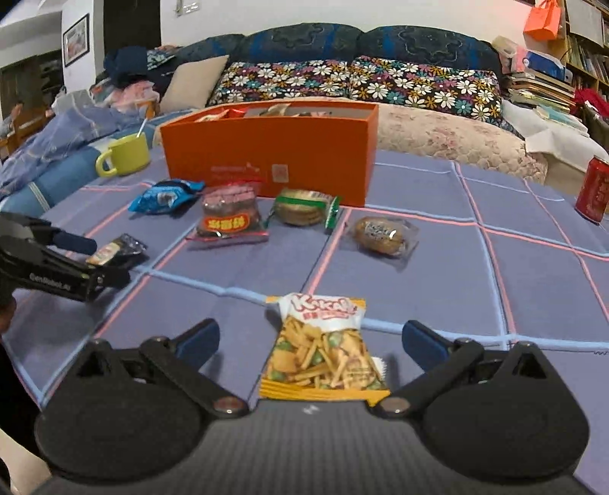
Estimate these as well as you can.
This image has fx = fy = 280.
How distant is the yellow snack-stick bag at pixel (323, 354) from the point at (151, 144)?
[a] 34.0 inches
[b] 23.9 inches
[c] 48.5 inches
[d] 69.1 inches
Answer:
[c] 48.5 inches
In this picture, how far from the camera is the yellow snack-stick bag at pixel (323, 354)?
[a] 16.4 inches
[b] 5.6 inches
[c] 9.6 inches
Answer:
[b] 5.6 inches
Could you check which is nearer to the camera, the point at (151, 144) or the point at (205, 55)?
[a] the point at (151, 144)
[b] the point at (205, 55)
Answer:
[a] the point at (151, 144)
